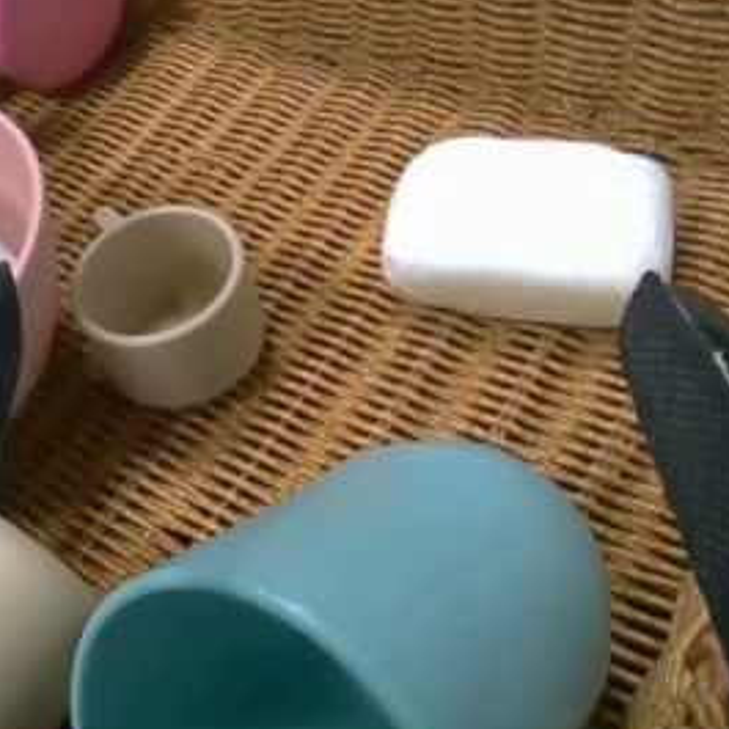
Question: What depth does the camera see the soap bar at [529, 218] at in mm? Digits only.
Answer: 267

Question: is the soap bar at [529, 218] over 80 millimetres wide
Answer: Nope

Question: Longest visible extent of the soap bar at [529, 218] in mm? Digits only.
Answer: 83

